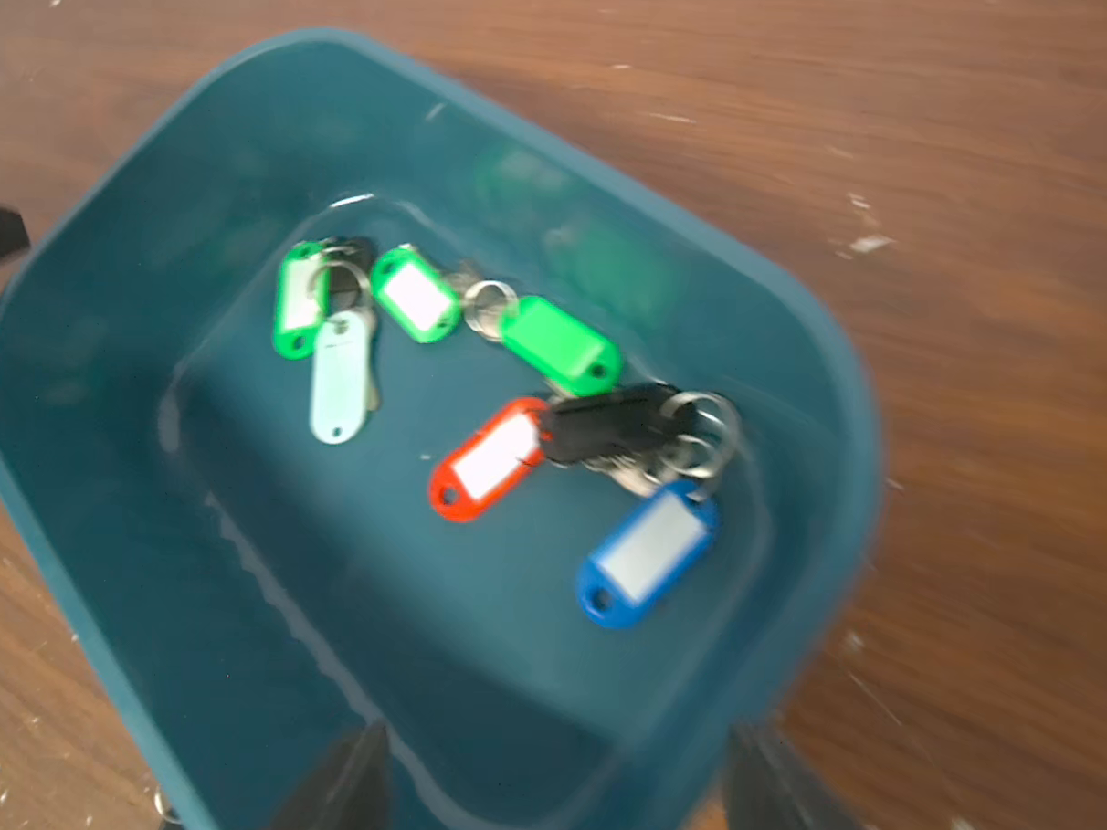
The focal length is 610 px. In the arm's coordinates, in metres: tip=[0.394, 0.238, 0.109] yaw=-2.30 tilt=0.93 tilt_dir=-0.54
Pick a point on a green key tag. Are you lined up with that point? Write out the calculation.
Green key tag: at (414, 293)
Spot straight below the gripper: (607, 748)
Offset right in the image: about -0.064 m
Offset up in the image: about 0.142 m
Image right, in the arm's axes = (cos(yaw), sin(yaw)) = (cos(-2.30), sin(-2.30)) = (-0.666, -0.746)
Image up, in the arm's axes = (-sin(yaw), cos(yaw)) = (0.746, -0.666)
Move = offset right * image right + offset up * image up = -0.064 * (-0.666, -0.746) + 0.142 * (0.746, -0.666) = (0.149, -0.047) m
Goal = tip + move = (0.394, 0.238) + (0.149, -0.047) = (0.543, 0.191) m
Length of the move = sqrt(0.149^2 + (-0.047)^2) = 0.156 m
Lined up (within 0.02 m)? 0.156 >= 0.02, so no
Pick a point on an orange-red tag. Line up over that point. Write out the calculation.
Orange-red tag: at (493, 461)
Spot straight below the gripper: (607, 748)
Offset right in the image: about -0.032 m
Offset up in the image: about 0.080 m
Image right, in the arm's axes = (cos(yaw), sin(yaw)) = (cos(-2.30), sin(-2.30)) = (-0.666, -0.746)
Image up, in the arm's axes = (-sin(yaw), cos(yaw)) = (0.746, -0.666)
Move = offset right * image right + offset up * image up = -0.032 * (-0.666, -0.746) + 0.080 * (0.746, -0.666) = (0.081, -0.029) m
Goal = tip + move = (0.394, 0.238) + (0.081, -0.029) = (0.475, 0.209) m
Length of the move = sqrt(0.081^2 + (-0.029)^2) = 0.086 m
Lined up already (within 0.02 m)? 0.086 >= 0.02, so no
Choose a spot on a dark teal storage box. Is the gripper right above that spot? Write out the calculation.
Dark teal storage box: at (274, 598)
Spot straight below the gripper: (607, 748)
Offset right in the image: about -0.113 m
Offset up in the image: about 0.041 m
Image right, in the arm's axes = (cos(yaw), sin(yaw)) = (cos(-2.30), sin(-2.30)) = (-0.666, -0.746)
Image up, in the arm's axes = (-sin(yaw), cos(yaw)) = (0.746, -0.666)
Move = offset right * image right + offset up * image up = -0.113 * (-0.666, -0.746) + 0.041 * (0.746, -0.666) = (0.106, 0.057) m
Goal = tip + move = (0.394, 0.238) + (0.106, 0.057) = (0.500, 0.295) m
Length of the move = sqrt(0.106^2 + 0.057^2) = 0.120 m
Lined up (within 0.02 m)? 0.120 >= 0.02, so no
